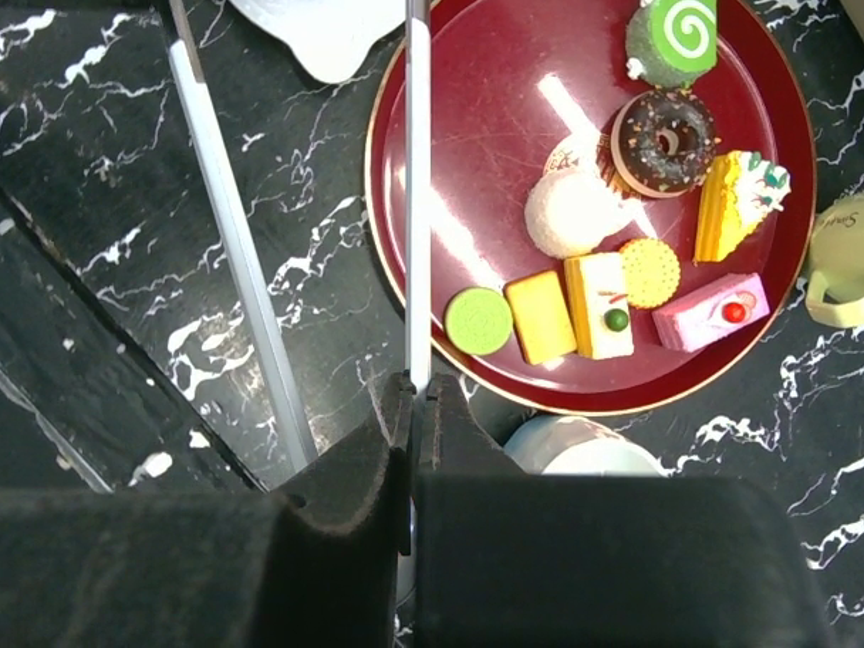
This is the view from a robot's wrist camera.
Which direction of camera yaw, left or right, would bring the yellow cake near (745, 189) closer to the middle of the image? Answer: right
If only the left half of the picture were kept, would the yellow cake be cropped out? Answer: yes
